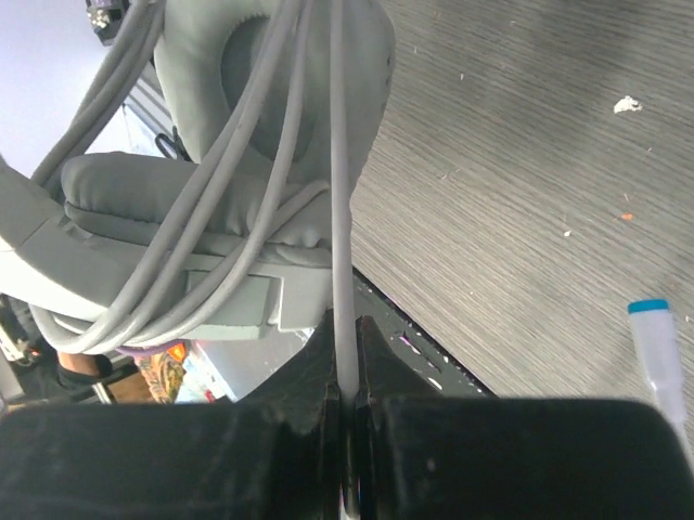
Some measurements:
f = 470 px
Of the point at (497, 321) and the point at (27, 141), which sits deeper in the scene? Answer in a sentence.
The point at (27, 141) is further away.
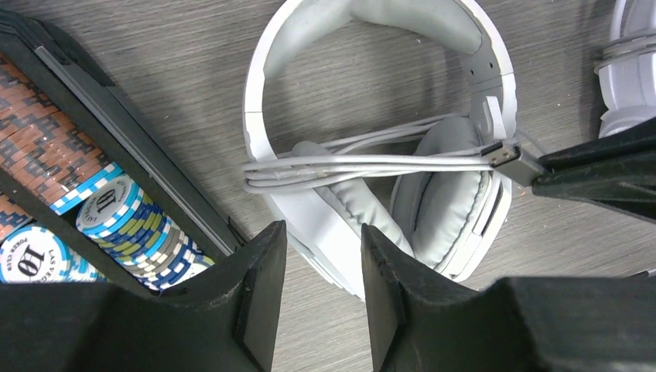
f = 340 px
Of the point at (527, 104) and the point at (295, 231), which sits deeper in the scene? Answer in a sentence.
The point at (527, 104) is further away.
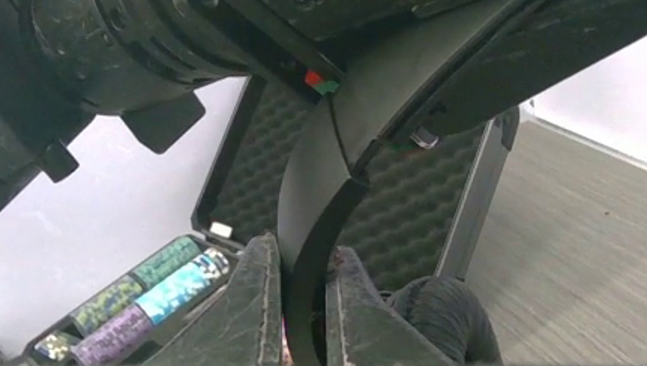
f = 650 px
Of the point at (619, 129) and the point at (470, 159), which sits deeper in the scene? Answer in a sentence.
The point at (619, 129) is further away.
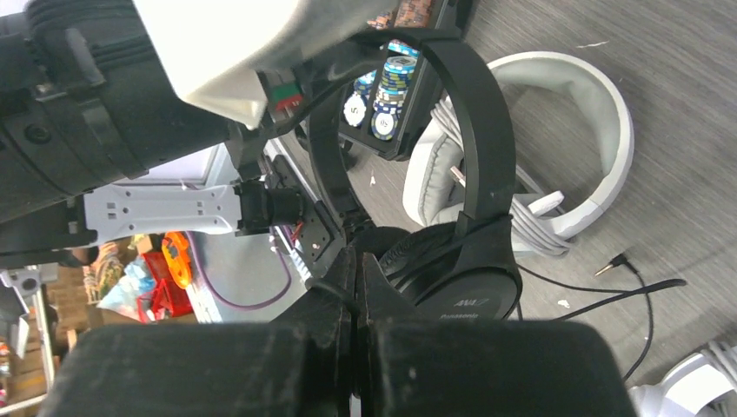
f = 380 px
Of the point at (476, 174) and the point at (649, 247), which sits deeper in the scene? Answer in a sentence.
The point at (649, 247) is further away.
